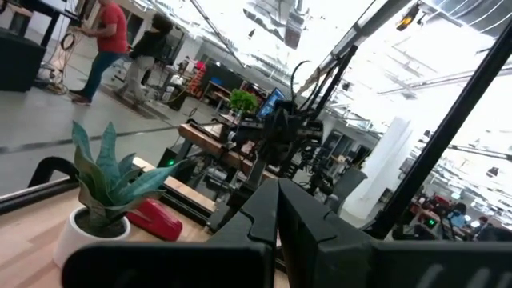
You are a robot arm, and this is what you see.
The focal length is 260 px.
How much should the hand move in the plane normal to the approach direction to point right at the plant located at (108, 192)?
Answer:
24.7 cm to the left, then 15.2 cm down
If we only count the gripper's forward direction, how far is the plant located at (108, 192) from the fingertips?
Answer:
25.9 cm
